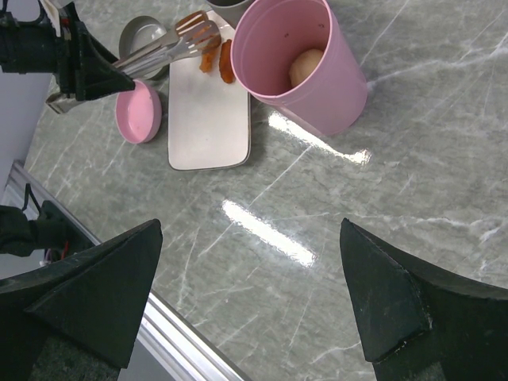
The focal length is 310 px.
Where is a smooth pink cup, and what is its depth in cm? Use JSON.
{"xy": [275, 31], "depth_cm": 34.3}
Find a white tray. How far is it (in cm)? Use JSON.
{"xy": [209, 113], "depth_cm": 50.1}
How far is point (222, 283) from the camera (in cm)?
47.9
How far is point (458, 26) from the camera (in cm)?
35.2
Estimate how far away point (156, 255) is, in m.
0.14
